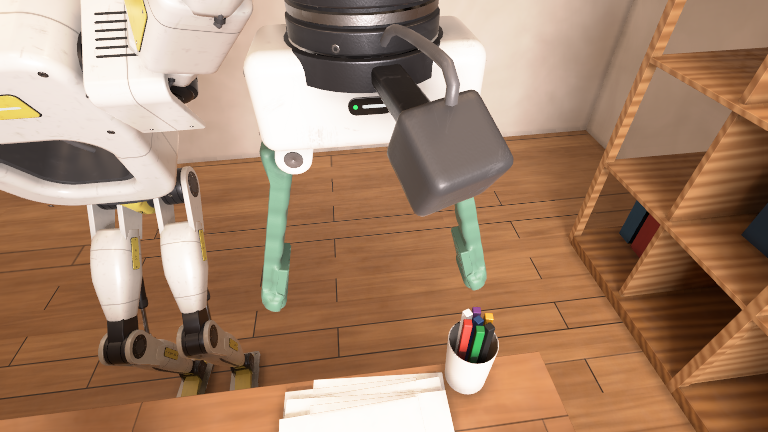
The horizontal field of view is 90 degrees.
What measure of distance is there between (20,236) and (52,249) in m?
0.273

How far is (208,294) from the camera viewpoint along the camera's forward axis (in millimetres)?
1217

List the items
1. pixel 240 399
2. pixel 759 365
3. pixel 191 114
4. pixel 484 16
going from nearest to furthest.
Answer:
pixel 191 114, pixel 240 399, pixel 759 365, pixel 484 16

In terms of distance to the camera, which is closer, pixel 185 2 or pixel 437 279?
pixel 185 2

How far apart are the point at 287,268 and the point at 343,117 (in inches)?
4.62

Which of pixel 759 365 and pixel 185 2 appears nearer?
pixel 185 2

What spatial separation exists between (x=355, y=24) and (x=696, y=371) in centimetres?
174.8

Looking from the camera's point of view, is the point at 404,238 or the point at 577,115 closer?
the point at 404,238

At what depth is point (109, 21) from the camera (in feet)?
1.814

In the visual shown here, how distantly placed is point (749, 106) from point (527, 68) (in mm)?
1596

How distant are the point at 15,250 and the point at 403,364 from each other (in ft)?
7.217

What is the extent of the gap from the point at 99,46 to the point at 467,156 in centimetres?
66.2

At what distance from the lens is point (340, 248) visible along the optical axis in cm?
207.4

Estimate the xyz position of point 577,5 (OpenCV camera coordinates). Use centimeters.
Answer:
(116.8, -127.0, 233.4)

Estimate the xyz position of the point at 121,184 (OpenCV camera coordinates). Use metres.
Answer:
(-0.623, -0.075, 0.918)

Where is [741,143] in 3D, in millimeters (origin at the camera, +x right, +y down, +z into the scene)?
(1124, -228, 1216)

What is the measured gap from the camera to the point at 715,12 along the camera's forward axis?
185.3 cm

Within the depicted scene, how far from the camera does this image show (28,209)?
237.3 centimetres

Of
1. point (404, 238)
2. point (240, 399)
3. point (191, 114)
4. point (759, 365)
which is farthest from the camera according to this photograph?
point (404, 238)

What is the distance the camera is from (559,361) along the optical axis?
5.176ft

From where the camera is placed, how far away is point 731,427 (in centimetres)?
132.6

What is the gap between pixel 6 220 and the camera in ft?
7.548

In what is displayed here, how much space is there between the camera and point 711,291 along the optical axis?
174.6 cm
